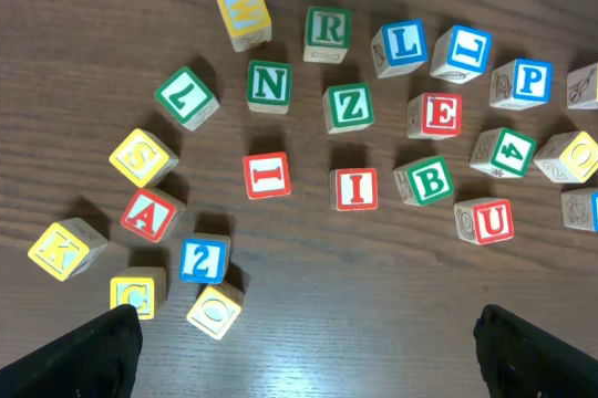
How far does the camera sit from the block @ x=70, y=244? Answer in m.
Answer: ~0.243 m.
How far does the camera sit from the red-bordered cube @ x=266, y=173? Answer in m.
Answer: ~0.253 m.
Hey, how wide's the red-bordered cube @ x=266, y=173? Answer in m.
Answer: ~0.030 m.
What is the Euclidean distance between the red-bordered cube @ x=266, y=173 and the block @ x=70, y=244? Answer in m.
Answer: ~0.142 m.
